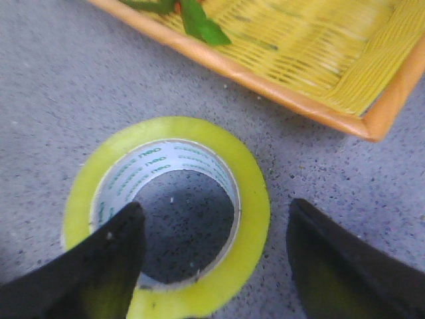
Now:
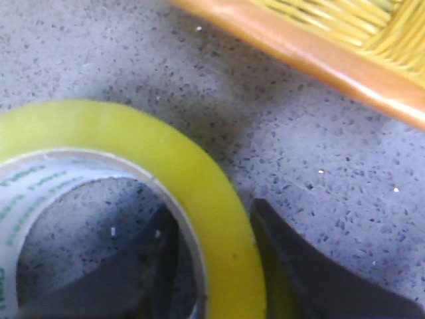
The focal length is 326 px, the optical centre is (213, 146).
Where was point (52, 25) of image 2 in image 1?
[140, 84]
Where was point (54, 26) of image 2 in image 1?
[141, 84]
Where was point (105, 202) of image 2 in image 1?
[167, 183]
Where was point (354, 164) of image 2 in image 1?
[320, 164]
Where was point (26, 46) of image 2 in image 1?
[125, 95]
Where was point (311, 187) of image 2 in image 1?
[293, 176]
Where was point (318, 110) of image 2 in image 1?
[298, 132]
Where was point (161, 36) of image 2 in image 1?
[203, 90]
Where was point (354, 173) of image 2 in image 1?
[320, 169]
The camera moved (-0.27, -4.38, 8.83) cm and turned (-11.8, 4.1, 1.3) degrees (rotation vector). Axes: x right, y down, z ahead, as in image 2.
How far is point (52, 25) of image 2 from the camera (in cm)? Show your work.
Same point in image 1: (140, 84)
Lens distortion: small
Without the rotation = (140, 84) rotated by (11.8, -4.1, -1.3) degrees = (107, 11)
Parallax in x = 107 - 52 = 55 px
Pixels from centre = 107 - 213 = -106 px
Depth = (focal length * move right - pixels from centre * move ahead) / parallax = (326 * (-0.27) - (-106) * 8.83) / 55 = (-88.02 - (-935.98)) / 55 = 847.96 / 55 = 15.4 cm
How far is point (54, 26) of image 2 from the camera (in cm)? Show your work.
Same point in image 1: (141, 84)
Lens distortion: small
Without the rotation = (141, 84) rotated by (11.8, -4.1, -1.3) degrees = (108, 11)
Parallax in x = 108 - 54 = 54 px
Pixels from centre = 108 - 213 = -105 px
Depth = (focal length * move right - pixels from centre * move ahead) / parallax = (326 * (-0.27) - (-105) * 8.83) / 54 = (-88.02 - (-927.15)) / 54 = 839.13 / 54 = 15.5 cm
